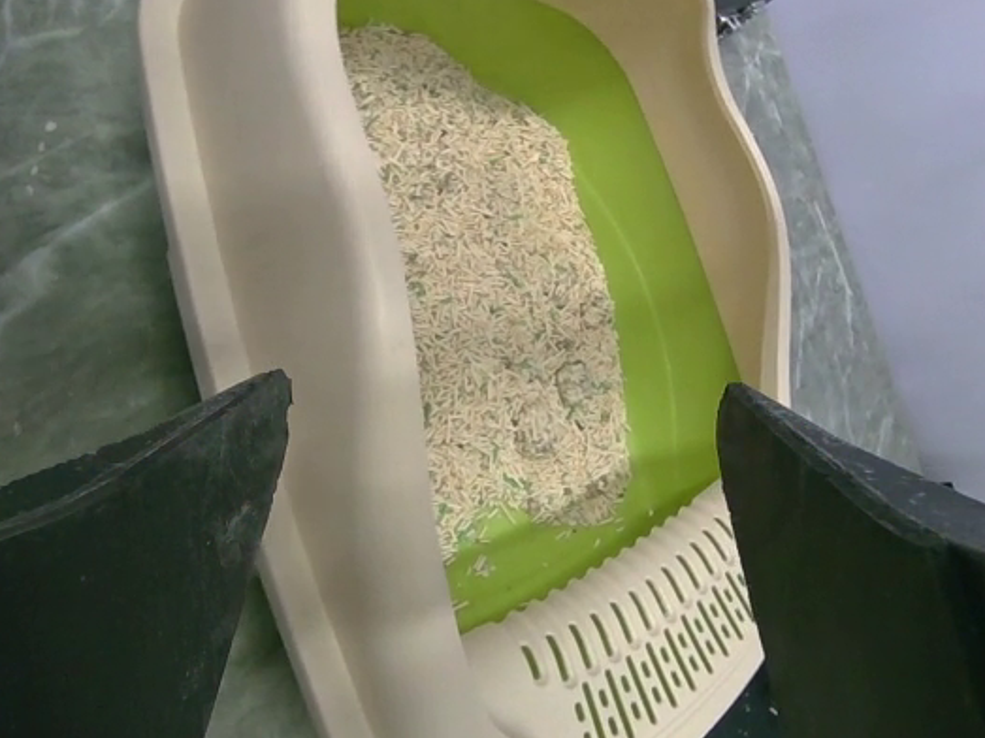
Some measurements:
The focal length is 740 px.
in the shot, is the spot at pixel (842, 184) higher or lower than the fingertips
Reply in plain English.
The spot at pixel (842, 184) is higher in the shot.
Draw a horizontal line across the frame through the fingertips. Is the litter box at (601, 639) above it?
No.
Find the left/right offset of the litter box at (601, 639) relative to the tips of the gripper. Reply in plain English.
Centering the tool tip on the litter box at (601, 639) calls for a sideways translation of 1.3 inches right.
